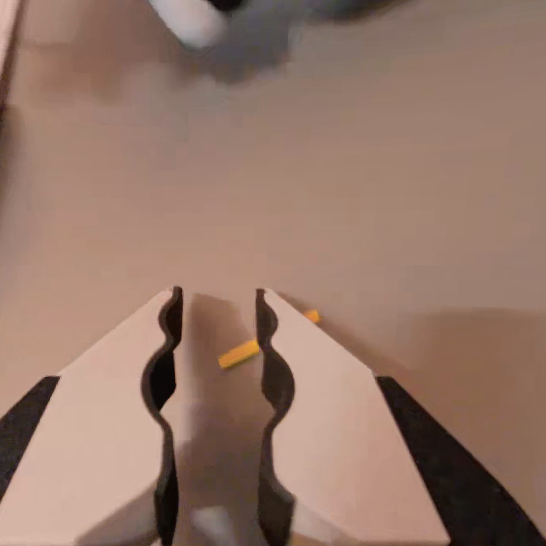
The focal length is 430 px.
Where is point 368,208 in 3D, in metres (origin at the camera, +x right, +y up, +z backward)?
(0.034, 0.021, -0.172)

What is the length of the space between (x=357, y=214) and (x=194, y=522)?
0.416 ft

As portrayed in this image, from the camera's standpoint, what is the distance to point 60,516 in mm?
58

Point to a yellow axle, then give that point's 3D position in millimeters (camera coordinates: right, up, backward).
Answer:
(238,353), at (-13, -31, -152)

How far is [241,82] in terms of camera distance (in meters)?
0.193

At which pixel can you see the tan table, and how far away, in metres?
(457, 186), 0.173 metres

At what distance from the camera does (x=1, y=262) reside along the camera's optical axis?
17.1 cm

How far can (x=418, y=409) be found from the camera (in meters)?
0.088

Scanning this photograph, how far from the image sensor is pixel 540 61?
0.187 meters

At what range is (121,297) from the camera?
0.164 m

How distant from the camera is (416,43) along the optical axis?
0.635 feet

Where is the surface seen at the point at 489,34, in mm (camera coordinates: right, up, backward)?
(80, 87, -193)

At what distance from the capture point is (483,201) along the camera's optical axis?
0.559ft
